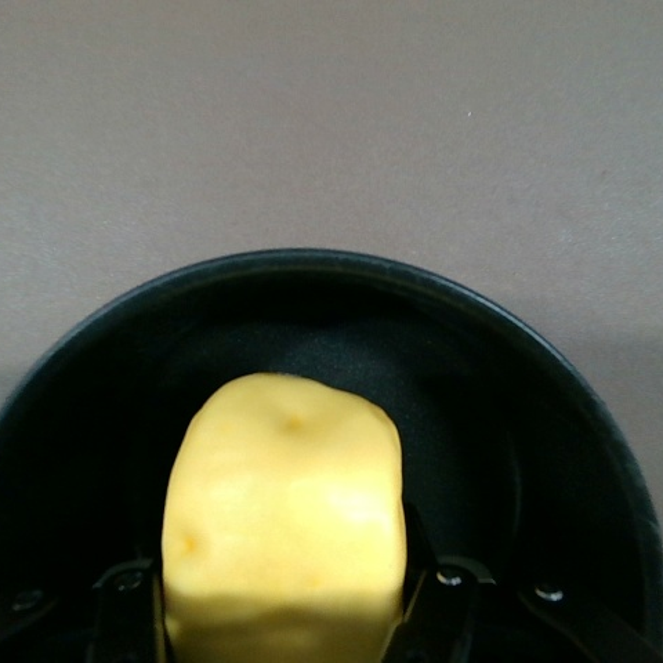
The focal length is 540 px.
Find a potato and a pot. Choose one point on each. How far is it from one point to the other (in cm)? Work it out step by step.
Potato: at (283, 518), depth: about 10.9 cm
Pot: at (75, 416), depth: about 15.8 cm
Difference across the image: about 6.8 cm
Depth difference = 15.8 - 10.9 = 4.9 cm
Total distance = sqrt(difference across the image^2 + depth difference^2) = sqrt(6.8^2 + 4.9^2) = 8.4 cm
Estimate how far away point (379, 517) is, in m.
0.11
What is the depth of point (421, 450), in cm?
20.6
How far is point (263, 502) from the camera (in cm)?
11.0
